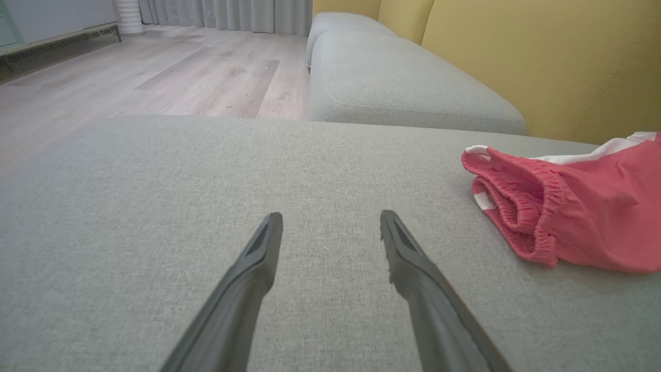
**Which is at a greater distance from the camera, the spot at [124, 160] or the yellow backrest at pixel [542, 61]?**
the yellow backrest at pixel [542, 61]

**Does the spot at [521, 188] appear deeper in the image than the spot at [107, 60]? True or false?**
false

**camera-to-spot at [329, 49] minus camera-to-spot at [300, 352]?**
~82.2 centimetres

**How far away from the viewer does the spot at [512, 286] sit?**
~18.7 centimetres

